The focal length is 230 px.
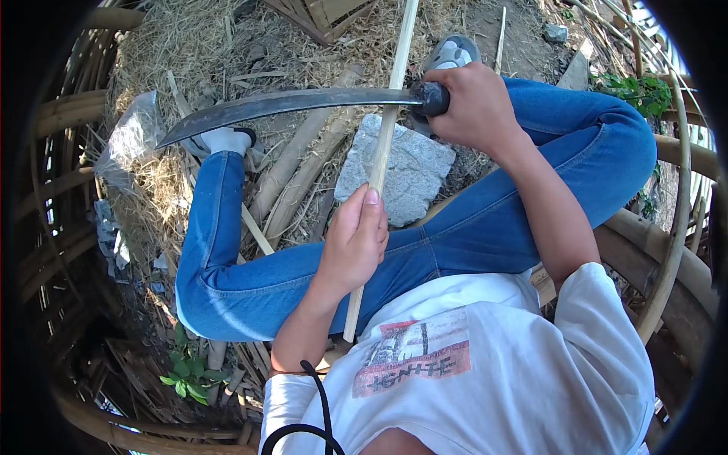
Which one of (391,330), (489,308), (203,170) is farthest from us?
(203,170)

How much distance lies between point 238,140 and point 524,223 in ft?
2.04

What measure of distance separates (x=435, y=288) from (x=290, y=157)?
41.2cm

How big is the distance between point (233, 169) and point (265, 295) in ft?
1.04

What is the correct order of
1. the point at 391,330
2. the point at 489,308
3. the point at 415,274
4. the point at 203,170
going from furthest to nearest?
the point at 203,170 > the point at 415,274 > the point at 391,330 > the point at 489,308

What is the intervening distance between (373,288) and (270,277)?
0.16 meters

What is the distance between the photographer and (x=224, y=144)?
1.462ft

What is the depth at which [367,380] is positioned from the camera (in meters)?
0.22

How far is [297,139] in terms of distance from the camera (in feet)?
1.57

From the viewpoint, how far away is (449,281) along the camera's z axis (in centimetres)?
30.8

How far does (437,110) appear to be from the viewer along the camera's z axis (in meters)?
0.20

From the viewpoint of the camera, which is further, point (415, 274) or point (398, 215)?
point (398, 215)

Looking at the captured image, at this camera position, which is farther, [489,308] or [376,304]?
[376,304]

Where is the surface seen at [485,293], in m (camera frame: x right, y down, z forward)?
(0.154, 0.078, 0.278)

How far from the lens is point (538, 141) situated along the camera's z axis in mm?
275

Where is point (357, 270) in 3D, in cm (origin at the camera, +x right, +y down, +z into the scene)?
(-1.3, 3.4, 22.5)

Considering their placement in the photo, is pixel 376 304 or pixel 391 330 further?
pixel 376 304

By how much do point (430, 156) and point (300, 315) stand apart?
35.2 cm

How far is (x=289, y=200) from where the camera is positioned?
53.0 centimetres

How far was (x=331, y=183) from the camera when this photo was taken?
55.5cm

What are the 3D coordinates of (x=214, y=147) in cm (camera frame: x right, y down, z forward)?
(-38.2, -21.3, 44.7)

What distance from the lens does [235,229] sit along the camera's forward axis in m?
0.43

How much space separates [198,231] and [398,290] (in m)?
0.39
